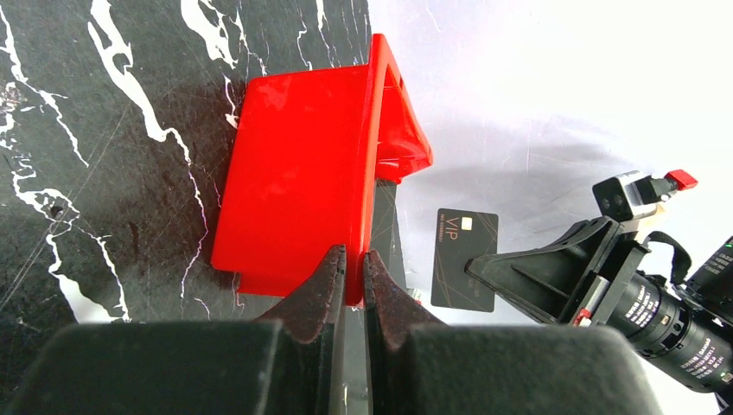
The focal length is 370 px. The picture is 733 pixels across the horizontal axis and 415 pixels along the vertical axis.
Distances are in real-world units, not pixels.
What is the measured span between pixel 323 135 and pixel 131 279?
98 millimetres

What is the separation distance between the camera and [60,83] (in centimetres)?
11.6

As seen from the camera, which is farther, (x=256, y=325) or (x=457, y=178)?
(x=457, y=178)

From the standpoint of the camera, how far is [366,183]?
15.2 centimetres

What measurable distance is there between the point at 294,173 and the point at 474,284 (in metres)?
0.213

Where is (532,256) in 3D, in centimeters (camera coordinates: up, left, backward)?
(-3.8, -14.6, -31.3)

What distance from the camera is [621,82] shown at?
360mm

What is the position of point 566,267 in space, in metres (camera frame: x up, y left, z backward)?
(-0.047, -0.172, -0.308)

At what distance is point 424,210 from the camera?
509 mm

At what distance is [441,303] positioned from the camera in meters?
0.322

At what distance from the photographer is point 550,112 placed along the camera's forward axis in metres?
0.396

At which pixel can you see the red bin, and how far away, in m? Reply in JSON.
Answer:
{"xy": [295, 173], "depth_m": 0.170}

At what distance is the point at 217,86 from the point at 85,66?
6.2 cm

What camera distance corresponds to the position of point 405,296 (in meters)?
0.096

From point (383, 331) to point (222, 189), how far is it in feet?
0.469

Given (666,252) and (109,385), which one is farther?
(666,252)

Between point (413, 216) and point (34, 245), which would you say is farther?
point (413, 216)

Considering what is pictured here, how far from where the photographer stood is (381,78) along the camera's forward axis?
0.166 m
